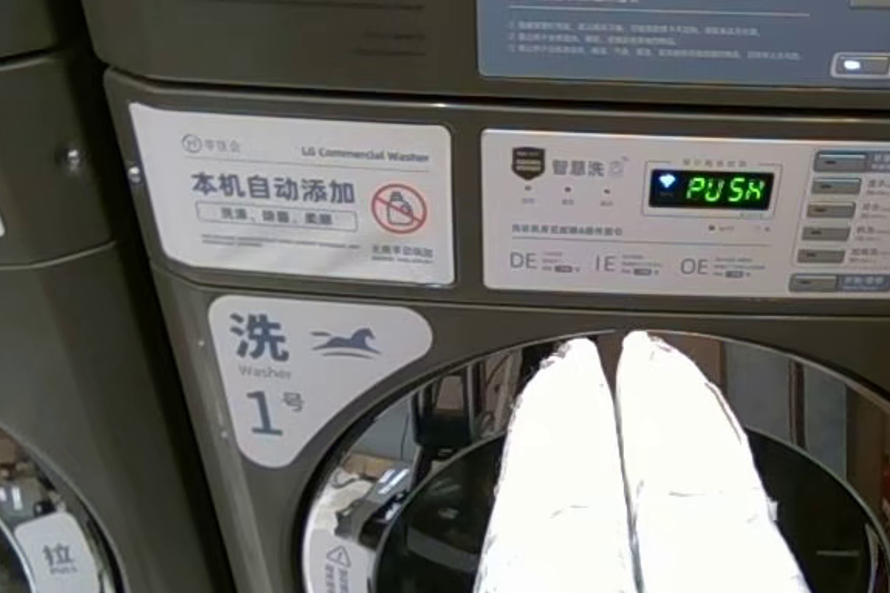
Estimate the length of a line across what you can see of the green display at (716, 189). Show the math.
True size: about 6.8 cm
Edges: (650, 188), (771, 191)
Size in the image = sqrt((771 - 650)^2 + (191 - 188)^2) = 121 px
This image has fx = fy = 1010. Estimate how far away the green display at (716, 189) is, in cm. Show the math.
Depth = focal length * true size / size in the image = 1010 * 6.8 / 121 = 56.8 cm
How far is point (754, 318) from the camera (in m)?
0.624
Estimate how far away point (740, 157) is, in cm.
55.4
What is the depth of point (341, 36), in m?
0.524
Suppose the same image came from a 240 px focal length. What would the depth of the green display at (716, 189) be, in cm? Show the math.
Depth = focal length * true size / size in the image = 240 * 6.8 / 121 = 13.5 cm
